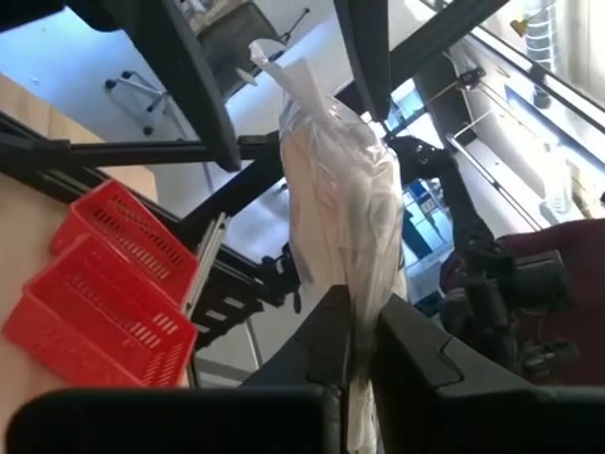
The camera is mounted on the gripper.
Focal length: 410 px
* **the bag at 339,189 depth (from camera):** 0.10 m.
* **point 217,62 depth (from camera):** 3.17 m.
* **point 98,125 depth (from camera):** 2.44 m.
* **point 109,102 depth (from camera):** 2.71 m.
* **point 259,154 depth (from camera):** 0.54 m.
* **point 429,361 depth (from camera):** 0.06 m.
